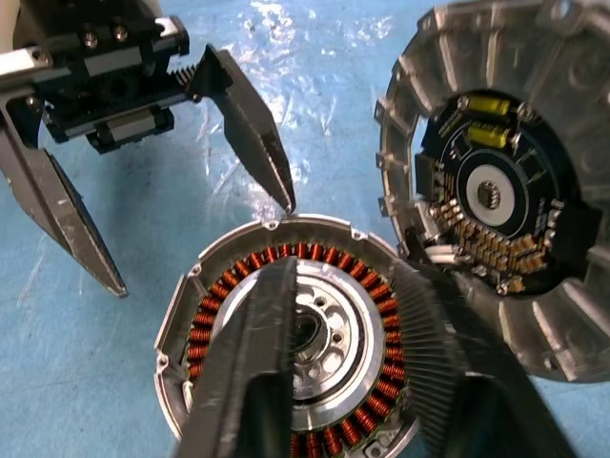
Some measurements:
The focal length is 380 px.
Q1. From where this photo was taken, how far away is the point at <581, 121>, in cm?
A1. roughly 7.2 centimeters

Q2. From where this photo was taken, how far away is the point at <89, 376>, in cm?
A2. roughly 15.2 centimeters

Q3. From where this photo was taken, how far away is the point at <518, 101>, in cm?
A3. roughly 8.4 centimeters

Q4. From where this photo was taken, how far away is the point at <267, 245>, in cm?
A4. roughly 14.7 centimeters

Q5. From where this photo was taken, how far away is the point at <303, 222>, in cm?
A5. roughly 14.6 centimeters

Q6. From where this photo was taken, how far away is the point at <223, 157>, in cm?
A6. roughly 22.0 centimeters

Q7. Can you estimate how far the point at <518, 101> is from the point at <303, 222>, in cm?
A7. roughly 8.2 centimeters

